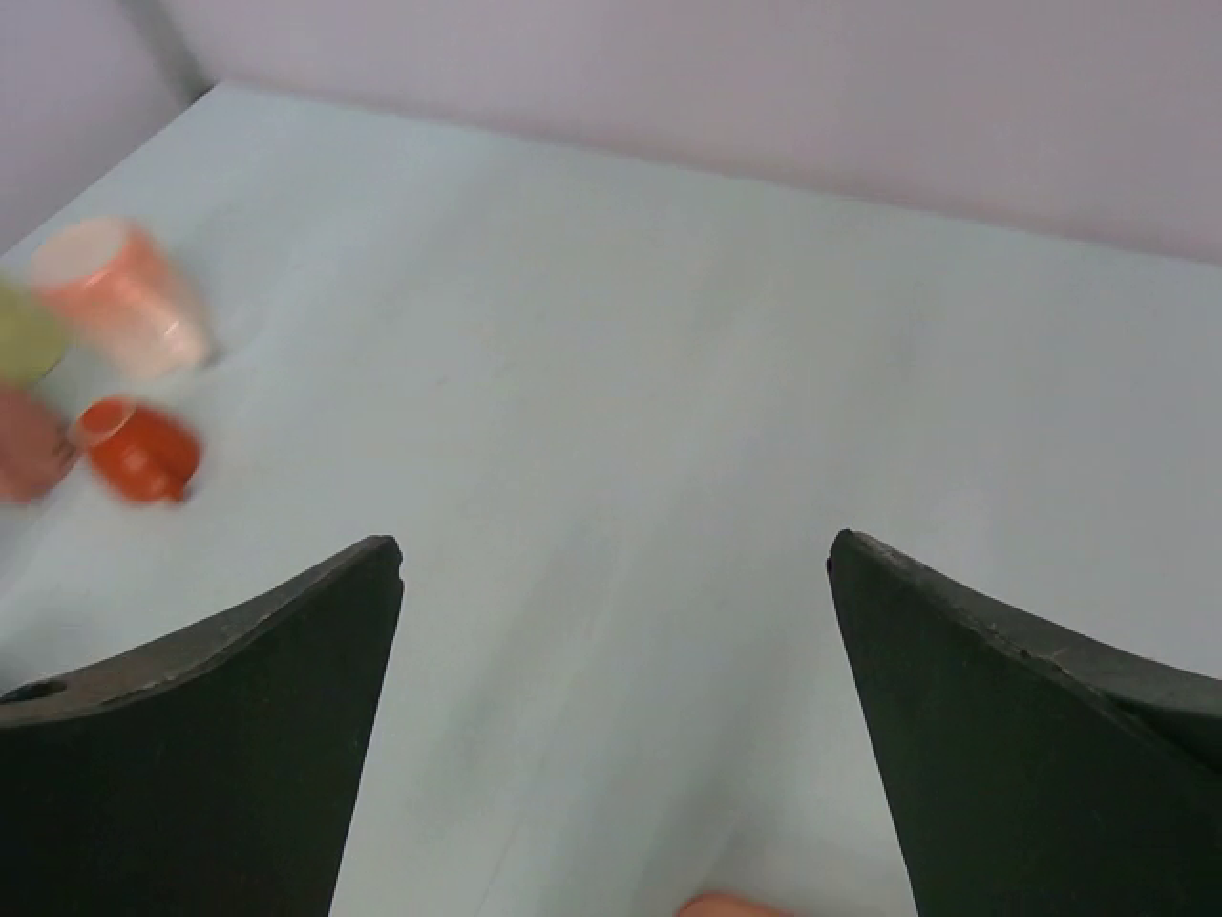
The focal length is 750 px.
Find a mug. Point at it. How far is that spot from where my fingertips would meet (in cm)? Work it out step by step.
Where the fingertips would meet: pixel (613, 547), depth ≈ 14.9 cm
Mug: pixel (138, 447), depth ≈ 46.5 cm
Forward = object depth - fingertip depth = 46.5 - 14.9 = 31.6 cm
Right of the fingertips ≈ -30.1 cm
Down from the fingertips ≈ -2.6 cm
Total distance = sqrt(forward^2 + right^2 + down^2) = sqrt(31.6^2 + (-30.1)^2 + (-2.6)^2) = 43.7 cm
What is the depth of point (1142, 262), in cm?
50.3
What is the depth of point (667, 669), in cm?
38.4
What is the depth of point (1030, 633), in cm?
9.1
